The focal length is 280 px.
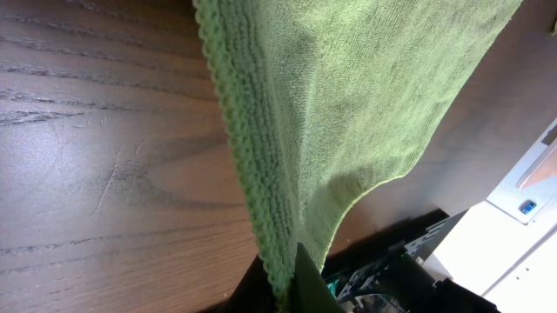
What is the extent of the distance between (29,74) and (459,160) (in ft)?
1.609

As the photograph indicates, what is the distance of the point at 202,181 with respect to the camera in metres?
0.165

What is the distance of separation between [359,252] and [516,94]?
31.1cm

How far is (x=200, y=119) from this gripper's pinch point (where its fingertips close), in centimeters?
8.0

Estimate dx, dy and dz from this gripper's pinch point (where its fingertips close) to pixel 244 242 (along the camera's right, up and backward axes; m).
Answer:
(-0.028, -0.035, -0.133)

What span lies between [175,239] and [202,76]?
0.109 metres

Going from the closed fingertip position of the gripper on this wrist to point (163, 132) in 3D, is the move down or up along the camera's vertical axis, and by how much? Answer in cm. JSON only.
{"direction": "up", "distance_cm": 4.5}

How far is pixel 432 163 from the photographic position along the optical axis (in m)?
0.364

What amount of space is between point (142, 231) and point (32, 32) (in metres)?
0.111

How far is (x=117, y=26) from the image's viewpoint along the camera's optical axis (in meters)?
0.100

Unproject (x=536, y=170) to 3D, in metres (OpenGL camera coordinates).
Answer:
(0.851, -0.045, -0.929)

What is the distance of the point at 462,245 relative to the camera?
3.616m

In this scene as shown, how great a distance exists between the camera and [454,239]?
12.027 feet

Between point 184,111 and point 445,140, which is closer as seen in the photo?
point 184,111

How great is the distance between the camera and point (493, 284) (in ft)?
11.525

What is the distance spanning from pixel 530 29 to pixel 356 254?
0.321 meters

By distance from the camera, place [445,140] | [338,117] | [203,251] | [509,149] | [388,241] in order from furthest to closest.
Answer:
[509,149] → [388,241] → [445,140] → [203,251] → [338,117]

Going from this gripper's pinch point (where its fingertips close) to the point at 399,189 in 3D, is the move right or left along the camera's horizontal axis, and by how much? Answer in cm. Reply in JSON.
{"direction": "right", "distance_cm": 15.1}

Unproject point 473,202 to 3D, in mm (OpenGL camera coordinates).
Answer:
(477, -111, -694)

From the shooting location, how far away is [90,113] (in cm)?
11.2

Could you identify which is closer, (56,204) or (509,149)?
(56,204)

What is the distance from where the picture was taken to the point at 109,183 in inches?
5.25

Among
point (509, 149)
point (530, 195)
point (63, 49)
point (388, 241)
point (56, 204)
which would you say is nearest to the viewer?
point (63, 49)

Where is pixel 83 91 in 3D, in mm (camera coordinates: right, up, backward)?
(-75, 25, -106)

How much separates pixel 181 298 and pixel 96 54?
7.74 inches

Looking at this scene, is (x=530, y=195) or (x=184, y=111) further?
(x=530, y=195)

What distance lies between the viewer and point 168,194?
0.515 ft
